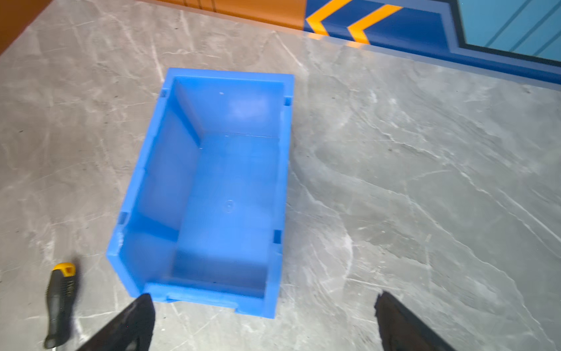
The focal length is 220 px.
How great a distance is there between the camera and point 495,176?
342 millimetres

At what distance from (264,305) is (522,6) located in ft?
1.73

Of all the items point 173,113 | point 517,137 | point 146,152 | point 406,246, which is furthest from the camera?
point 517,137

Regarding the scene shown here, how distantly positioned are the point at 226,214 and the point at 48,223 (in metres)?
0.26

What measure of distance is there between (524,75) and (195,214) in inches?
23.86

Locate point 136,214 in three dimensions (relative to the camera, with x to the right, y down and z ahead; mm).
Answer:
(-138, 35, 205)

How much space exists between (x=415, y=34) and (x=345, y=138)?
9.59 inches

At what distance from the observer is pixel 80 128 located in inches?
14.06

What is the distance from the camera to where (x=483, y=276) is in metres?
0.29

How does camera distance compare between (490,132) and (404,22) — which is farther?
(404,22)

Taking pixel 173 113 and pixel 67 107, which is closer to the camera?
pixel 173 113

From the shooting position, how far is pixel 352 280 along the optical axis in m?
0.29

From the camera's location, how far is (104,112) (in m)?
0.37

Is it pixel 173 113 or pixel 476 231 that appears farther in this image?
pixel 476 231

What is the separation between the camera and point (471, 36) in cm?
40.4

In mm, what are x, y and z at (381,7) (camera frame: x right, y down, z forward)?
(173, -272, 402)

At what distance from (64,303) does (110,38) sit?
45.3 centimetres

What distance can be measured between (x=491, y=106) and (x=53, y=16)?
0.87 metres

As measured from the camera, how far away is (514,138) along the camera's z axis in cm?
36.6

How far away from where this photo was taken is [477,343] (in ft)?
0.88

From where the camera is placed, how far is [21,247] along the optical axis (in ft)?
0.94

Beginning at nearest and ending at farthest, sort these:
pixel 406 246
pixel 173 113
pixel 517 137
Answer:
1. pixel 173 113
2. pixel 406 246
3. pixel 517 137

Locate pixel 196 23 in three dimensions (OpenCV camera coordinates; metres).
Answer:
(-0.175, -0.292, 0.450)
